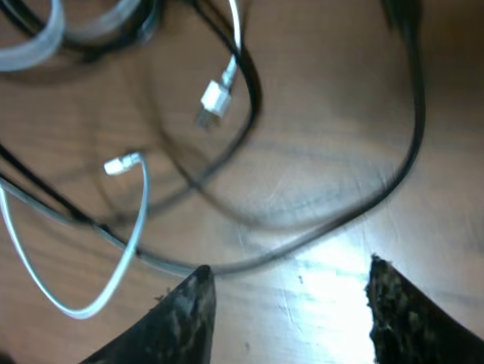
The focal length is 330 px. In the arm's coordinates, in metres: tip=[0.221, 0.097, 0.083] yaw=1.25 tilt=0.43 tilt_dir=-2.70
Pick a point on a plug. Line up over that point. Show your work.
Plug: pixel (215, 100)
Going straight down, the gripper lands at: (336, 222)
Gap right in the image ≈ -0.071 m
Gap up in the image ≈ 0.068 m
Image right, in the arm's axes = (cos(yaw), sin(yaw)) = (cos(1.25), sin(1.25)) = (0.315, 0.949)
Image up, in the arm's axes = (-sin(yaw), cos(yaw)) = (-0.949, 0.315)
Move = gap right * image right + gap up * image up = -0.071 * (0.315, 0.949) + 0.068 * (-0.949, 0.315) = (-0.087, -0.046) m
Target = tip + move = (0.221, 0.097) + (-0.087, -0.046) = (0.134, 0.051) m
Distance to move = sqrt((-0.087)^2 + (-0.046)^2) = 0.098 m
Already lined up (within 0.02 m)? 0.098 >= 0.02, so no
